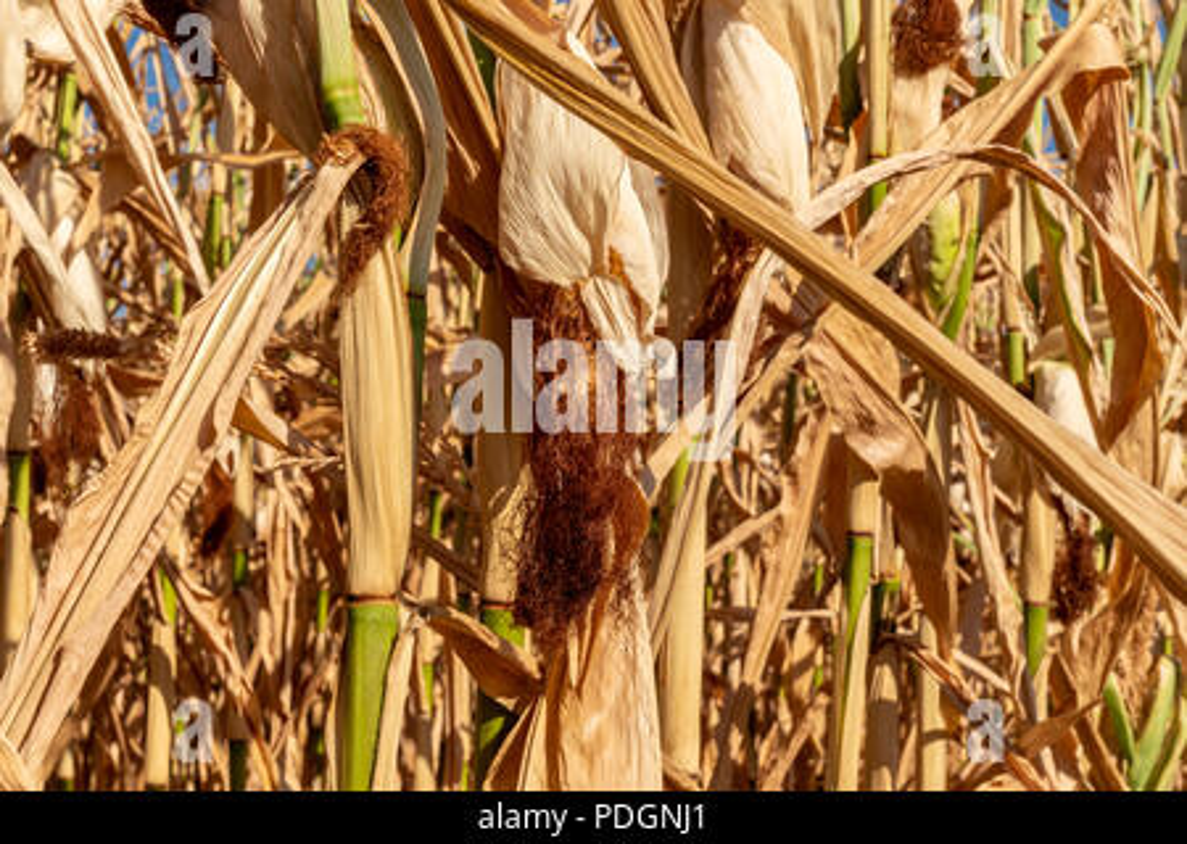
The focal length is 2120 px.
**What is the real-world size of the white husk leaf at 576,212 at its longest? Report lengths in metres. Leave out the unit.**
0.18

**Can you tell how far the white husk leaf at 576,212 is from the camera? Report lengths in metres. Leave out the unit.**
1.20

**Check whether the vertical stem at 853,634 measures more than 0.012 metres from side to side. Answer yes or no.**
Yes.

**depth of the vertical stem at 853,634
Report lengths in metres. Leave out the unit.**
1.60

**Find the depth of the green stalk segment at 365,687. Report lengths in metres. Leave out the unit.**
1.14

